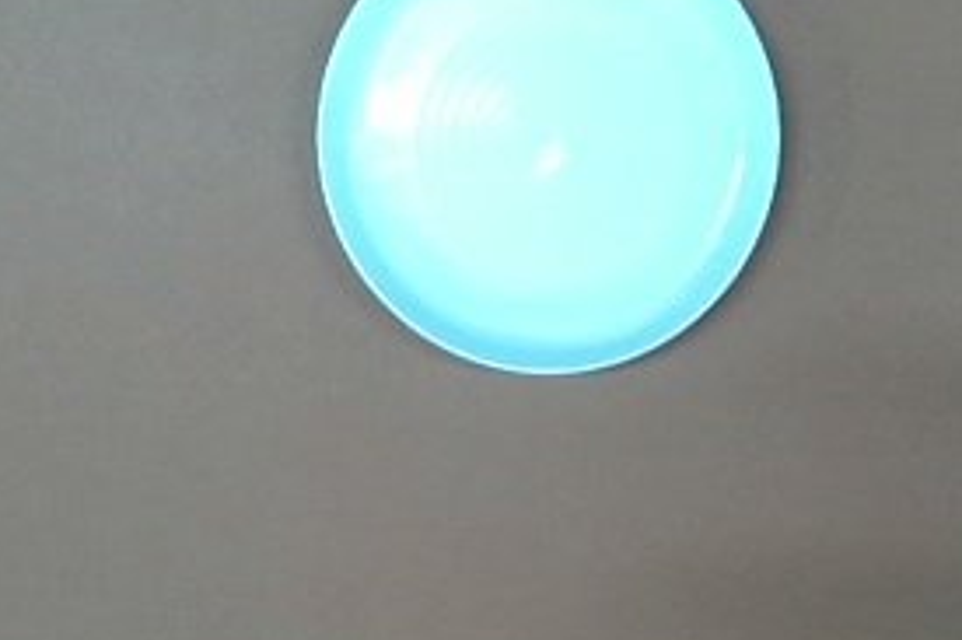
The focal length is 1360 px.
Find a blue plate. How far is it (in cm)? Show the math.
Pixel: (547, 138)
Endpoints: (316, 138), (781, 138)
Size in pixels = 781 - 316 = 465 px
Actual size: about 18.9 cm
Depth = focal length * actual size / size in pixels = 1360 * 18.9 / 465 = 55.3 cm
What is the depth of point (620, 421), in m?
0.58
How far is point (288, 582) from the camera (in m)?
0.60
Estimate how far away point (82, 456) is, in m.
0.59
